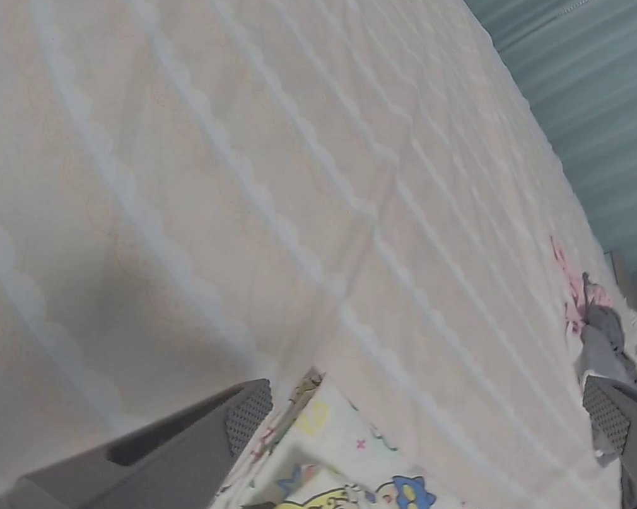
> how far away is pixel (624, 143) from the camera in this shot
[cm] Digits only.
94.0
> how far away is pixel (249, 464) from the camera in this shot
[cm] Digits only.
17.9
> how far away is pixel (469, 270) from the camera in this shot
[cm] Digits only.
37.0
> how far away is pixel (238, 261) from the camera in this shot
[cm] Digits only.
21.8
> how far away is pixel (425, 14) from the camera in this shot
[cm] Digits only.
55.9
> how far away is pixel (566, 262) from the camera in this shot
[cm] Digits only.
63.3
